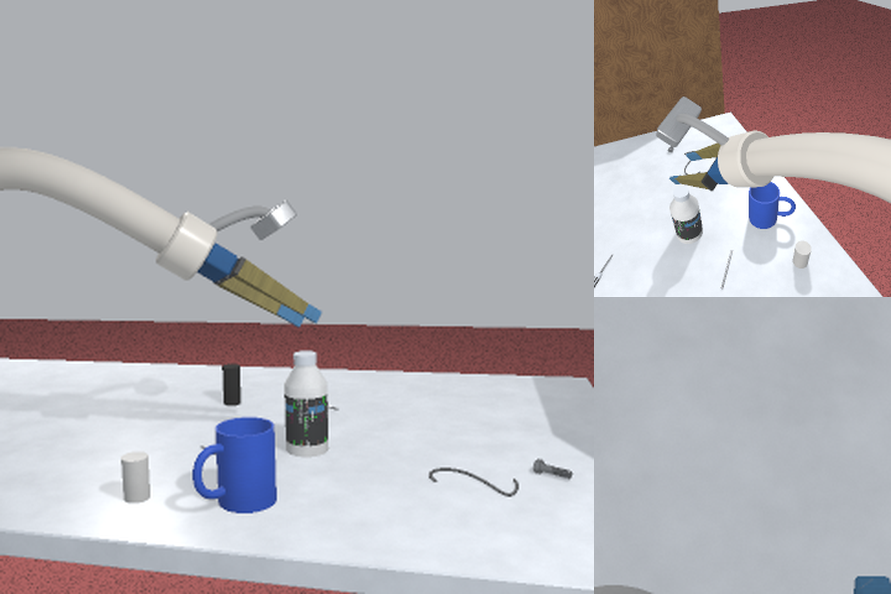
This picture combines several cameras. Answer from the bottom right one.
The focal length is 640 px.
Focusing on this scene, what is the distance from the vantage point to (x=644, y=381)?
1.136ft

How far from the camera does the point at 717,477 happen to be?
330 millimetres

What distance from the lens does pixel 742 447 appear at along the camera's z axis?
34.1 centimetres

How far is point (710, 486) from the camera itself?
1.073 feet

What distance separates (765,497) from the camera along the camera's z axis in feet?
1.086

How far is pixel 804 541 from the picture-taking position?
1.065 feet

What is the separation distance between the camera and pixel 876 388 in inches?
14.95
